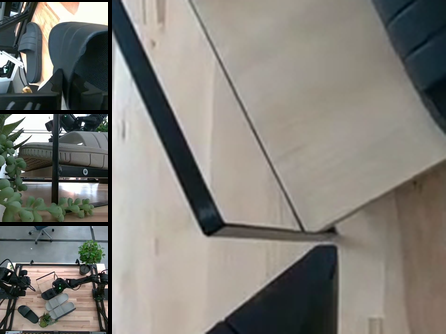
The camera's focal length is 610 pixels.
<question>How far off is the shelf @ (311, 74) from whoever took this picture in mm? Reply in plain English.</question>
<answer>I'd say 412 millimetres.</answer>
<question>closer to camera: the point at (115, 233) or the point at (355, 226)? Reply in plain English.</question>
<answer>The nearer one is the point at (355, 226).</answer>
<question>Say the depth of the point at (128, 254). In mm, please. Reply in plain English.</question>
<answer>497 millimetres.</answer>
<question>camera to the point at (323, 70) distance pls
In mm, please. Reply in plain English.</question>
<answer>The depth is 409 millimetres.</answer>
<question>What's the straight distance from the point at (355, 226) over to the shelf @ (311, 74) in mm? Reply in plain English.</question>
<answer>I'd say 112 millimetres.</answer>
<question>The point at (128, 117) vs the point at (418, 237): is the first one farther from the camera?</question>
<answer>Yes</answer>
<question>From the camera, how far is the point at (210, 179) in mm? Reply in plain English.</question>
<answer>I'd say 480 millimetres.</answer>
